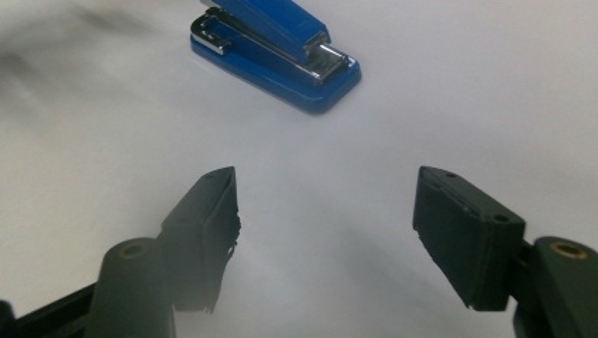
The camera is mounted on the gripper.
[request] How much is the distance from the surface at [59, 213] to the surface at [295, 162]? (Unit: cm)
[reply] 13.2
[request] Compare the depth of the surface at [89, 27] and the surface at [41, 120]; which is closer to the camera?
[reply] surface at [41, 120]
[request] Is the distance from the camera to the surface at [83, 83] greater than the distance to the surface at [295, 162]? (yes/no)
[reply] yes
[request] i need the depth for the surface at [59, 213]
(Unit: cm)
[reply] 16.7
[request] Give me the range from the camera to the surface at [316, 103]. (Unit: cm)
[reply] 18.2
